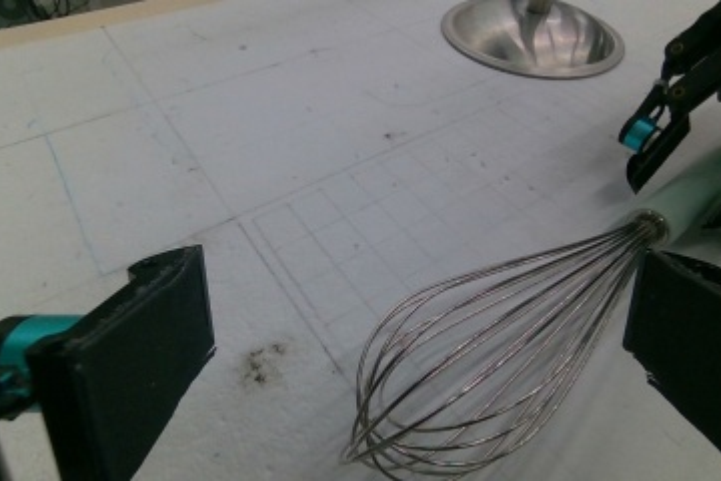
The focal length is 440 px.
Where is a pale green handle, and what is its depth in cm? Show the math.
Location: (691, 195)
Opposite edges: (688, 169), (715, 205)
Size in the image = √((715 − 688)² + (205 − 169)²) = 45 px
True size ≈ 2.2 cm
Distance from the camera = focal length × true size / size in the image = 440 × 2.2 / 45 = 21.5 cm
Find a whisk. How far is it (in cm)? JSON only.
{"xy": [479, 347], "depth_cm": 17.8}
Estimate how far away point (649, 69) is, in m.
0.334
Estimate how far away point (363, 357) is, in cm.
17.3
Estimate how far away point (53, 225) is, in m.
0.212
